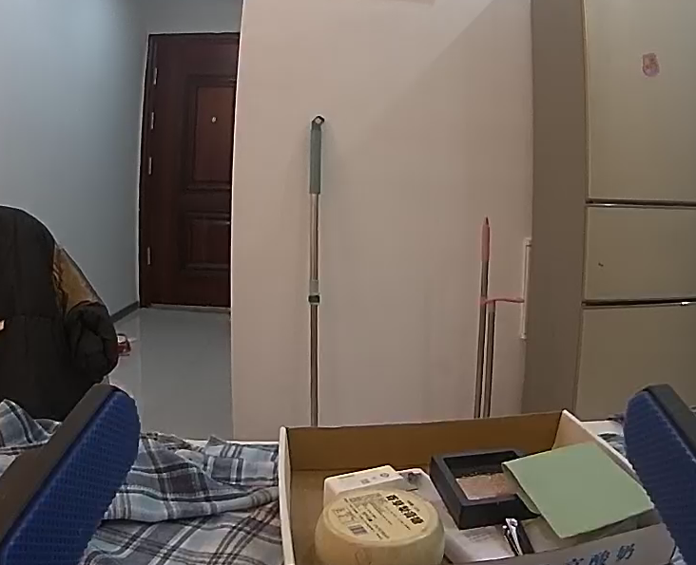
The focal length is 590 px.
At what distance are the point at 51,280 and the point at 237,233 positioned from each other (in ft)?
1.996

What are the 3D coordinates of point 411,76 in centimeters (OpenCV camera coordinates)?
(19.4, -64.1, 173.5)

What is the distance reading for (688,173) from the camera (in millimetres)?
1288

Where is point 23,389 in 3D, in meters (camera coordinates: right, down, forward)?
(-0.821, 0.290, 1.303)

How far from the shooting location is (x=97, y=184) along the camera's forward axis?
141.02 inches

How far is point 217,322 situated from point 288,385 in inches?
92.24

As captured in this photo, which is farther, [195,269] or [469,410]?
[195,269]

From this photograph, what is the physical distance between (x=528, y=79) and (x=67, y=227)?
2686mm

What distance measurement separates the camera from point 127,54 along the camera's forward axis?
12.693 feet

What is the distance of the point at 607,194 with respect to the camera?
1304 mm

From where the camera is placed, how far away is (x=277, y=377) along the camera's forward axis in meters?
1.849

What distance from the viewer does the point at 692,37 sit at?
4.036 feet

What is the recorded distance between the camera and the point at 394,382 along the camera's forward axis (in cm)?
184.5

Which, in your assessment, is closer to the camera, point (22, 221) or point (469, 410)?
point (22, 221)

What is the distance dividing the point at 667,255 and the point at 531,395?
2.100ft

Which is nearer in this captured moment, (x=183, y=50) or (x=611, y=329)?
(x=611, y=329)

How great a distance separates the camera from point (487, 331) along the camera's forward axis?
5.228 ft
